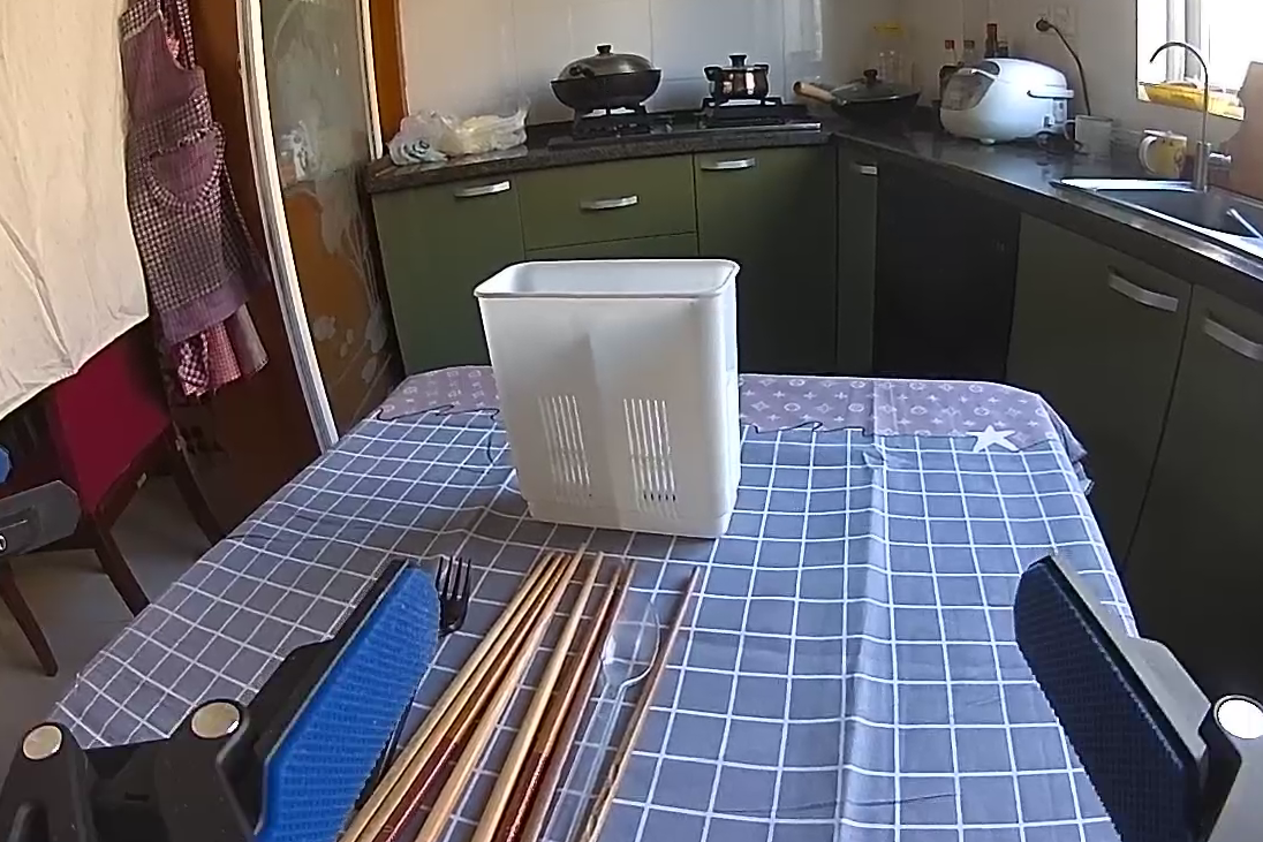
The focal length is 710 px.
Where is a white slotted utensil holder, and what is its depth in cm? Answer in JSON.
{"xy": [621, 397], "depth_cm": 38.9}
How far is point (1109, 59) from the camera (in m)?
1.424
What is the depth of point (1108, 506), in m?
0.933
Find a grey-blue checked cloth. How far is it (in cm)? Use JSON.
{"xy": [898, 653], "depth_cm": 32.8}
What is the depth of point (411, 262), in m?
1.790
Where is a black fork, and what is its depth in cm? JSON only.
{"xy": [454, 593], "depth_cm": 38.2}
